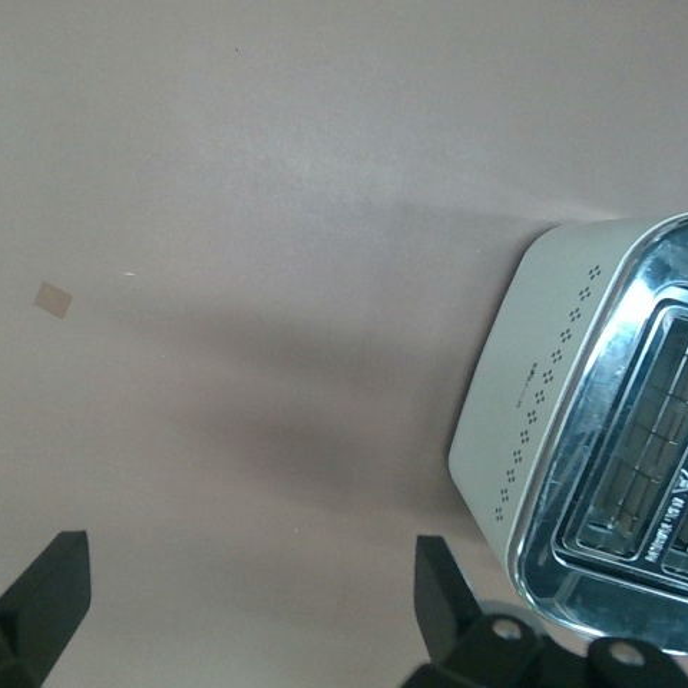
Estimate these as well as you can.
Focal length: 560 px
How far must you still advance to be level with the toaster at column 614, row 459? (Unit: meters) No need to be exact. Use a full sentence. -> Moving straight along its axis, the tool tip reaches the level of the toaster at column 614, row 459 after 0.14 meters.
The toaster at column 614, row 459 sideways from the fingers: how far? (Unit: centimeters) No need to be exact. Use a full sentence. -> Relative to the jaws, the side-to-side position of the toaster at column 614, row 459 is 19 centimeters right.
